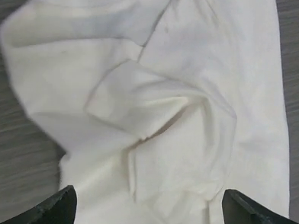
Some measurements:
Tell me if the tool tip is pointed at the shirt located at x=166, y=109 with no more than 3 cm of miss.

no

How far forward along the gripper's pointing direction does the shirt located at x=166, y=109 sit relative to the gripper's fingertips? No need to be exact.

14 cm

